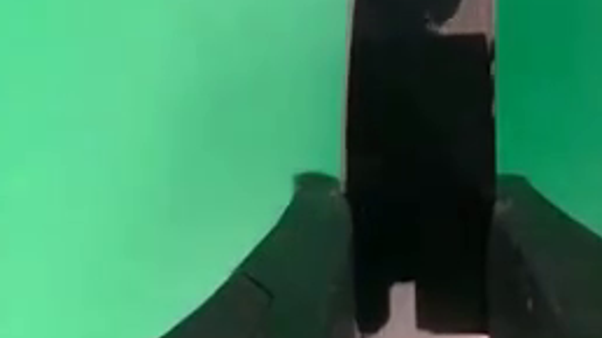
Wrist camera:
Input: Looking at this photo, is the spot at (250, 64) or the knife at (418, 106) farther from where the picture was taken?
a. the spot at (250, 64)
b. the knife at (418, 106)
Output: a
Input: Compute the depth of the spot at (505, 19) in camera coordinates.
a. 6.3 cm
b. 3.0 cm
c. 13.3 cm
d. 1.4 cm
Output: c
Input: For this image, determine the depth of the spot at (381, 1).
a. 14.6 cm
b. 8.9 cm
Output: b
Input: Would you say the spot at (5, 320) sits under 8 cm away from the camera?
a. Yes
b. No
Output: b
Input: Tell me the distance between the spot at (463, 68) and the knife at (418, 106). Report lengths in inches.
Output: 0.3 in
